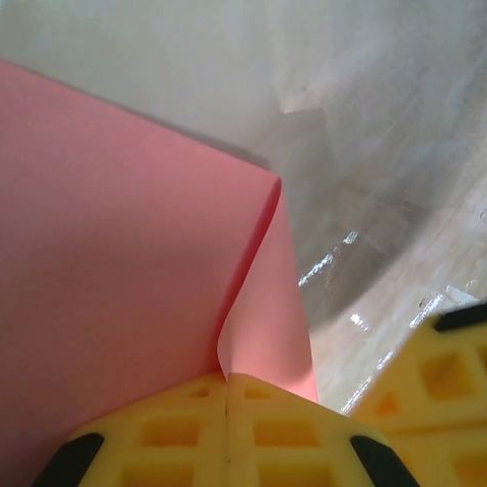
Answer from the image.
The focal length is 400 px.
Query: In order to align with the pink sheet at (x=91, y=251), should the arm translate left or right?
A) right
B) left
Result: B
